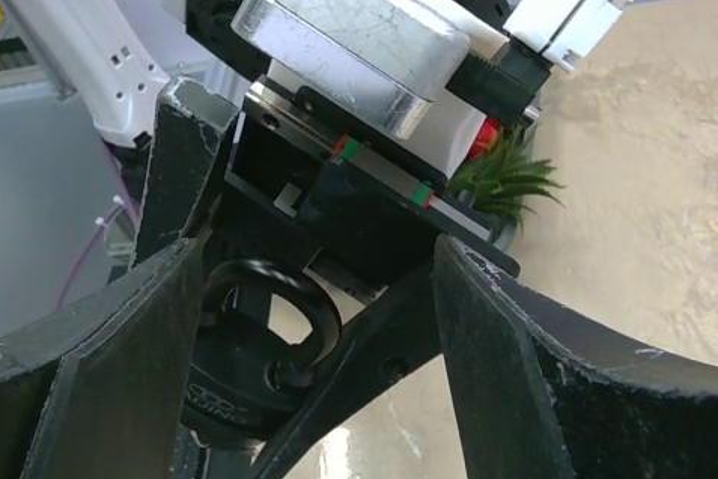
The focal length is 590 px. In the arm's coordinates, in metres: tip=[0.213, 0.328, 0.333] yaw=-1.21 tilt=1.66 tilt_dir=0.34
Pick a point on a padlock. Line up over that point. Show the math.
Padlock: at (250, 371)
Spot straight below the gripper: (332, 293)
Error right in the image ~ -0.033 m
Error up in the image ~ -0.003 m
Image right, in the arm's axes = (cos(yaw), sin(yaw)) = (cos(-1.21), sin(-1.21)) = (0.353, -0.936)
Image up, in the arm's axes = (-sin(yaw), cos(yaw)) = (0.936, 0.353)
Move = error right * image right + error up * image up = -0.033 * (0.353, -0.936) + (-0.003) * (0.936, 0.353) = (-0.014, 0.030) m
Target = tip + move = (0.213, 0.328) + (-0.014, 0.030) = (0.199, 0.358) m
Length of the move = sqrt((-0.014)**2 + 0.030**2) = 0.033 m
Lined up already (within 0.02 m)? 0.033 >= 0.02, so no
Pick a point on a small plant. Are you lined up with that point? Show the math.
Small plant: at (505, 175)
Spot straight below the gripper: (332, 293)
Error right in the image ~ 0.092 m
Error up in the image ~ 0.219 m
Image right, in the arm's axes = (cos(yaw), sin(yaw)) = (cos(-1.21), sin(-1.21)) = (0.353, -0.936)
Image up, in the arm's axes = (-sin(yaw), cos(yaw)) = (0.936, 0.353)
Move = error right * image right + error up * image up = 0.092 * (0.353, -0.936) + 0.219 * (0.936, 0.353) = (0.237, -0.009) m
Target = tip + move = (0.213, 0.328) + (0.237, -0.009) = (0.450, 0.319) m
Length of the move = sqrt(0.237**2 + (-0.009)**2) = 0.237 m
Lined up (within 0.02 m)? 0.237 >= 0.02, so no
